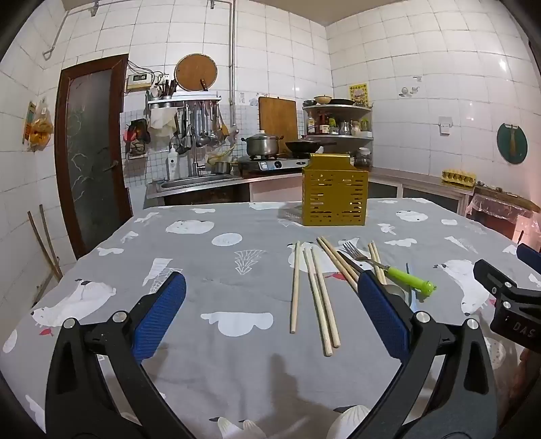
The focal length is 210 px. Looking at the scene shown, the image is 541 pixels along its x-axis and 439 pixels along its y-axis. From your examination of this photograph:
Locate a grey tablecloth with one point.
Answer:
(219, 270)

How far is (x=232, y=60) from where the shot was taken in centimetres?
147.4

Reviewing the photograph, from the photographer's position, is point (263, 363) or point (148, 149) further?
point (148, 149)

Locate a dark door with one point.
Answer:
(91, 152)

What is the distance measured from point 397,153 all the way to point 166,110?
6.828 feet

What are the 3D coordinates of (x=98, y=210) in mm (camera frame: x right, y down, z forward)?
(-1372, -33, 1256)

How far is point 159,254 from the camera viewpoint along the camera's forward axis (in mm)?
345

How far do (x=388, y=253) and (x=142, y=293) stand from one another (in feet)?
1.313

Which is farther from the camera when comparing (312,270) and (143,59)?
(143,59)

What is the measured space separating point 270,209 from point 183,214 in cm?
25.0

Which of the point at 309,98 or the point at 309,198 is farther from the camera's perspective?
the point at 309,98

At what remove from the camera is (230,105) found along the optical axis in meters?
1.605

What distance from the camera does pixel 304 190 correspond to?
0.461m

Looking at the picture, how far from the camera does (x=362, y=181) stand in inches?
17.40

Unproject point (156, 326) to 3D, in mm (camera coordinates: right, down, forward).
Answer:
(-49, 48, 71)

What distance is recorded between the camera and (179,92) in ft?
4.373

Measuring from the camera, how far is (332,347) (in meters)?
0.164

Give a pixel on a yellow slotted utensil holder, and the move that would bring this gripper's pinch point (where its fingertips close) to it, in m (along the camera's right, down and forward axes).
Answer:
(334,190), offset (0.145, -0.089, 0.322)

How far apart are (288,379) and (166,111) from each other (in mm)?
1592

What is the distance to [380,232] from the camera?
1.369 ft

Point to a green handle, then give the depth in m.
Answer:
(391, 271), 0.258 m
